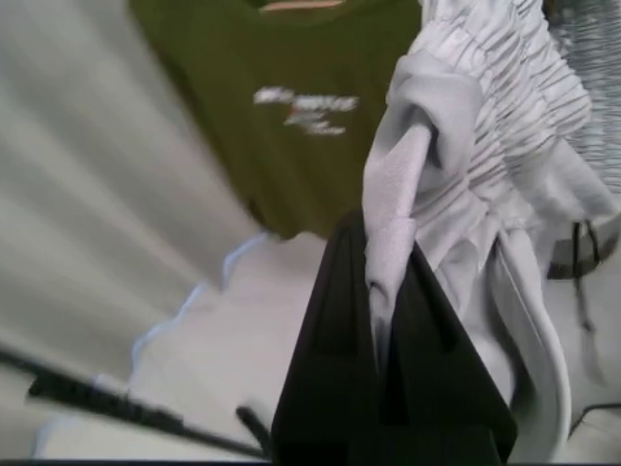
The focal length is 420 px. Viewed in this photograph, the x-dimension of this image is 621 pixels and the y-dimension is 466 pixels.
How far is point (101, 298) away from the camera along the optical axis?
4.233ft

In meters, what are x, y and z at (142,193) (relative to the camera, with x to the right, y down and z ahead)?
(-0.464, -0.110, 1.189)

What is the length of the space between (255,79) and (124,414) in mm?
509

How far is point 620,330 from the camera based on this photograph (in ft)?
3.224

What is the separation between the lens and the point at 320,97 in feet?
1.868

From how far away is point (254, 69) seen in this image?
56.0 centimetres

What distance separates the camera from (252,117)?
0.632 metres

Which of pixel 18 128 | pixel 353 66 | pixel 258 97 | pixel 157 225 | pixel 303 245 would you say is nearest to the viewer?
pixel 353 66

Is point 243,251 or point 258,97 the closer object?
point 258,97

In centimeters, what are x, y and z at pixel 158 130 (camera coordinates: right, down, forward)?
(-40.1, -27.3, 113.0)

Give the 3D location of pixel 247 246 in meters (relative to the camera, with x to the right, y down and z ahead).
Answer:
(-0.229, 0.051, 1.573)

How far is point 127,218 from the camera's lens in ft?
3.913

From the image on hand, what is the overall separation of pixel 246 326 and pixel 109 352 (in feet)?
1.454

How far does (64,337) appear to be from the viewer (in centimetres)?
122.7

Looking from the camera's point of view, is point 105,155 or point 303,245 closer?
point 105,155

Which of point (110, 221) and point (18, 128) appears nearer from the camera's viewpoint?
point (18, 128)

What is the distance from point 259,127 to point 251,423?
0.858 meters

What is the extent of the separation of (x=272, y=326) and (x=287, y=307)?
0.079 meters

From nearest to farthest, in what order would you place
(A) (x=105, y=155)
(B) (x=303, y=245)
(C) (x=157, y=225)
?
(A) (x=105, y=155), (C) (x=157, y=225), (B) (x=303, y=245)

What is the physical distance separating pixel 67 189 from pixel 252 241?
0.658 m

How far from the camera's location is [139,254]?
50.94 inches

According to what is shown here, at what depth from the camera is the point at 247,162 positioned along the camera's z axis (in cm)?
71.7

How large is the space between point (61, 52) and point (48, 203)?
0.362 meters
